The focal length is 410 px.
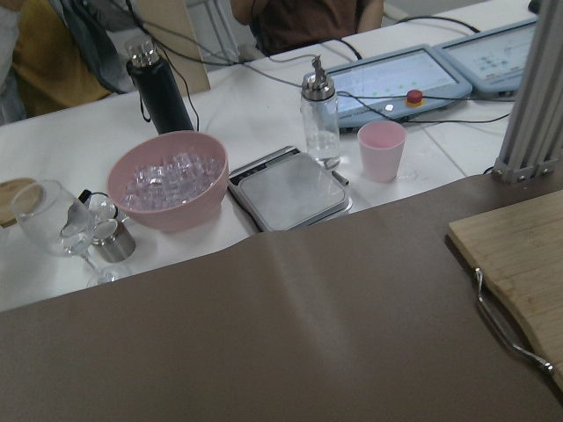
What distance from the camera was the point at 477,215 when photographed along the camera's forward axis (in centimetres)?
46.9

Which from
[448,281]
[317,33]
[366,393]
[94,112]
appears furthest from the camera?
[317,33]

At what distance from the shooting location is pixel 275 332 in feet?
1.402

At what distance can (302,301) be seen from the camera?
44.7 centimetres

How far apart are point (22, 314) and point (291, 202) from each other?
1.263ft

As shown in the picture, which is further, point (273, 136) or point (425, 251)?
point (273, 136)

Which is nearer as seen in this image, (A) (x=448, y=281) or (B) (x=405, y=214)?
(A) (x=448, y=281)

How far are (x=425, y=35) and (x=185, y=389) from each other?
97.8 centimetres

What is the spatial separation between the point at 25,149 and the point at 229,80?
49.9cm

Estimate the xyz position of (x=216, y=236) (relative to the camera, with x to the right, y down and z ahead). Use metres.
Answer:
(-0.104, 0.038, 0.655)

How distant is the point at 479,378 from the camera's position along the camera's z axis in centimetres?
36.9

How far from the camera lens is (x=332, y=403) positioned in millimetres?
373

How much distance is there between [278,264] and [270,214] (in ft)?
0.518

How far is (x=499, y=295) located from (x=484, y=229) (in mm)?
79

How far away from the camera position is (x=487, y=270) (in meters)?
0.421

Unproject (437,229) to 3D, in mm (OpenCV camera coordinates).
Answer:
(184, 20, 484)

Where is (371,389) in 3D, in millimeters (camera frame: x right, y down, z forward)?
(82, 163, 376)

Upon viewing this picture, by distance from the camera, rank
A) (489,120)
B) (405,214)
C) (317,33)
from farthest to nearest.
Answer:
(317,33), (489,120), (405,214)

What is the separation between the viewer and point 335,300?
442mm

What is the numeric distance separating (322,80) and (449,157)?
27.0 cm

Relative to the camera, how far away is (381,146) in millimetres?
669

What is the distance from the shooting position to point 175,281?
0.488m

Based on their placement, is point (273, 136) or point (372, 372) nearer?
point (372, 372)
